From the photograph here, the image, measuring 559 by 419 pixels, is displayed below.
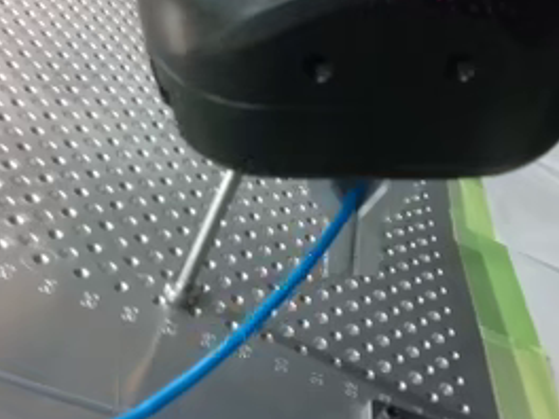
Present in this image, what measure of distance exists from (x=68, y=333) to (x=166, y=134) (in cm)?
19.2

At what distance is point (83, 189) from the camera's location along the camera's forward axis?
1.218ft

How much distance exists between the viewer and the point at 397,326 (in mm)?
388

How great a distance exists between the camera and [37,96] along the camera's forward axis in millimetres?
423

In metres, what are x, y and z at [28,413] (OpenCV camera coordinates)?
(-0.099, 0.081, 0.256)

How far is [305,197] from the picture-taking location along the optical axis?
458mm

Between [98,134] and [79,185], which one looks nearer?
[79,185]

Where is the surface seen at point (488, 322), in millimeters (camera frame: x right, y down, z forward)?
(142, 77, 431)

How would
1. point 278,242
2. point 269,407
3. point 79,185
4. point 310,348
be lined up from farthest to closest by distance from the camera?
point 278,242
point 79,185
point 310,348
point 269,407

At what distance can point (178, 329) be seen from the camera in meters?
0.320

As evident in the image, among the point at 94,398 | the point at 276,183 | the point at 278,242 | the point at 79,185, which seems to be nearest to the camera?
the point at 94,398

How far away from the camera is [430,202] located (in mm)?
533

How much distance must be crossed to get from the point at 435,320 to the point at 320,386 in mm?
115

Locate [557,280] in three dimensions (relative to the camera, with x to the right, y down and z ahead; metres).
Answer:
(0.229, 0.058, 0.522)

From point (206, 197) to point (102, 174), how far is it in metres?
0.064

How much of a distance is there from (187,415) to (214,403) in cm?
1.6

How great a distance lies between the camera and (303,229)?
42.8cm

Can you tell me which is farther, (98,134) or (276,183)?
(276,183)

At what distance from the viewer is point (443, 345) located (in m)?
0.392

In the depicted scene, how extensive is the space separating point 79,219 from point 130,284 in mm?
51

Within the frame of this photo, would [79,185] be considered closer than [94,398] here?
No

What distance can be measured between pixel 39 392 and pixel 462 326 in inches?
10.40

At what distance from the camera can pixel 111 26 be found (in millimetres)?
541
